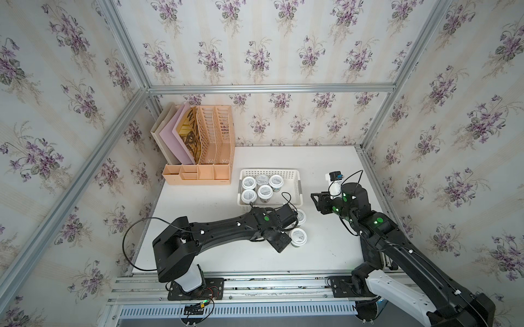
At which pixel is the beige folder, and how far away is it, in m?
(169, 111), 0.955 m
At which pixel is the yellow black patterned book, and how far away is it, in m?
(187, 130), 0.995 m
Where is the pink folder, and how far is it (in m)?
(168, 133), 0.885 m
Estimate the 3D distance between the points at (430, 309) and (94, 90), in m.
1.159
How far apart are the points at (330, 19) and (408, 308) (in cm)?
98.9
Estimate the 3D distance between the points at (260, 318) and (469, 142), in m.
0.936
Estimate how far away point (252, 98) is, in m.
1.045
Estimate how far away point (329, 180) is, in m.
0.687
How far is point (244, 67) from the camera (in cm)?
92.0
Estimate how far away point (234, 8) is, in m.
0.755
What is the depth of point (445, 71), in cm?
74.7
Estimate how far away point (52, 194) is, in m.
0.548
